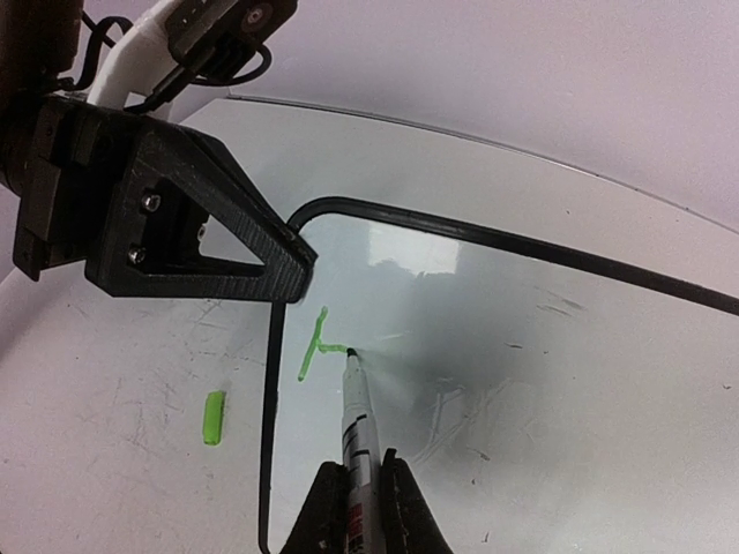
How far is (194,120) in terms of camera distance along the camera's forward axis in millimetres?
637

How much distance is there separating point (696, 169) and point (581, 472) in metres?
0.515

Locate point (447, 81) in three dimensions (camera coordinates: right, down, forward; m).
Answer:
(0.127, -0.287, 0.523)

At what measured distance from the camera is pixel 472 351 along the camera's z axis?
129 mm

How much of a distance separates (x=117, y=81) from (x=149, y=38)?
0.80 inches

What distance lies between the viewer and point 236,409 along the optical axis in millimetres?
293

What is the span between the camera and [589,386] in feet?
0.385

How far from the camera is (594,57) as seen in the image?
387 millimetres

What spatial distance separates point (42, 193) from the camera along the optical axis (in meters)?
0.101

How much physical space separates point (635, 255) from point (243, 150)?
1.744 feet

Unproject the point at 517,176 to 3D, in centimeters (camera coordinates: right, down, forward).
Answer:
(19.7, -12.9, 46.2)

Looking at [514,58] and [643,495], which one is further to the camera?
[514,58]

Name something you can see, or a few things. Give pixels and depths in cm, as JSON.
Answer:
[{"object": "green marker cap", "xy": [215, 418], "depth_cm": 28.5}, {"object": "whiteboard", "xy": [520, 347], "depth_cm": 12.3}]

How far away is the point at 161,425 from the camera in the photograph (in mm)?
285

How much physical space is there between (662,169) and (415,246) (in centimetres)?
52.4

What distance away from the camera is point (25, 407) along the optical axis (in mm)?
292

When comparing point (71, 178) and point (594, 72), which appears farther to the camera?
point (594, 72)

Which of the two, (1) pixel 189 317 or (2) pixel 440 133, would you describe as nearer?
(1) pixel 189 317
